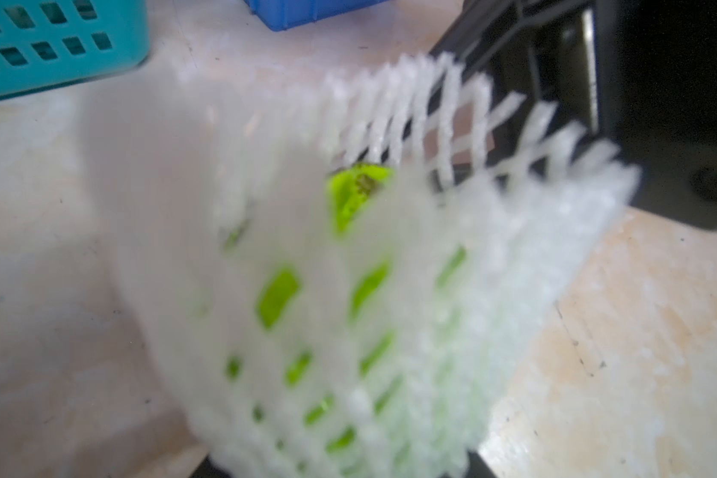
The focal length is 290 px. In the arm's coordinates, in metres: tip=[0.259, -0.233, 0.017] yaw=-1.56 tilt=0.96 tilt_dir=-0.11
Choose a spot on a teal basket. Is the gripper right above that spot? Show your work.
Teal basket: at (1, 47)
Where the gripper would land: (337, 416)
Error right in the picture ≈ -0.134 m
Error up in the picture ≈ 0.116 m
Picture right, in the arm's axes = (cos(yaw), sin(yaw)) = (cos(-1.56), sin(-1.56)) = (0.011, -1.000)
Picture up, in the arm's axes = (-sin(yaw), cos(yaw)) = (1.000, 0.011)
Move = error right × picture right + error up × picture up = -0.134 × (0.011, -1.000) + 0.116 × (1.000, 0.011) = (0.115, 0.135) m
New position = tip + move = (0.259, -0.233) + (0.115, 0.135) = (0.374, -0.098) m
Length of the move = √(0.115² + 0.135²) = 0.177 m
Lined up (within 0.02 m)? 0.177 ≥ 0.02, so no
